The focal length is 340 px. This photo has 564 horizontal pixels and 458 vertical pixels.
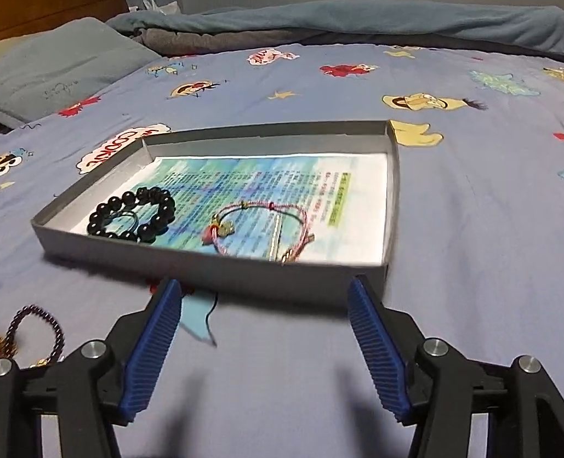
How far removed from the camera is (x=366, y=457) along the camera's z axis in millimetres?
110

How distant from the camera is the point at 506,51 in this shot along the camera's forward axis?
772 millimetres

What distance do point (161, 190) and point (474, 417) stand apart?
0.30 m

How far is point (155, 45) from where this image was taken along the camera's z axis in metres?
1.12

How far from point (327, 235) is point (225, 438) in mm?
147

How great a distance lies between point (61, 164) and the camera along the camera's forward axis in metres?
0.42

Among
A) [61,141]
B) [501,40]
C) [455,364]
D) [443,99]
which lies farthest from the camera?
[501,40]

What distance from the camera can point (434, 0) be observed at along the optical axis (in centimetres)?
162.0

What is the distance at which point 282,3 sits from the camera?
6.283 feet

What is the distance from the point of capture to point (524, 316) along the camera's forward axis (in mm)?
144

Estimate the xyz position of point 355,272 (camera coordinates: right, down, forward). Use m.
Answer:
(0.034, 0.021, 0.154)

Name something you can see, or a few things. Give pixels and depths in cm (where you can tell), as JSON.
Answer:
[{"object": "shallow grey box", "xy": [210, 279], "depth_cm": 18.8}, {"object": "dark bead bracelet", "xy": [38, 329]}, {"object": "gold star", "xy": [281, 95], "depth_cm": 55.2}, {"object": "black bead bracelet", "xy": [132, 213]}, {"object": "blue cartoon bedsheet", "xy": [512, 225], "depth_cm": 20.3}, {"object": "pink cord bracelet", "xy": [266, 227]}]

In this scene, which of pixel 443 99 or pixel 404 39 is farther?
pixel 404 39

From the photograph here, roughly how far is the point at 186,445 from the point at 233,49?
1191mm

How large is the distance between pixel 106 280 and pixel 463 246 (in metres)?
0.25

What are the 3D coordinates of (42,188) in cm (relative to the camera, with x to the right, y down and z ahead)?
(-32.3, -4.8, 37.1)

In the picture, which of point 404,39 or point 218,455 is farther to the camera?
point 404,39

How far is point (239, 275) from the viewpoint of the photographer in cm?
17.9
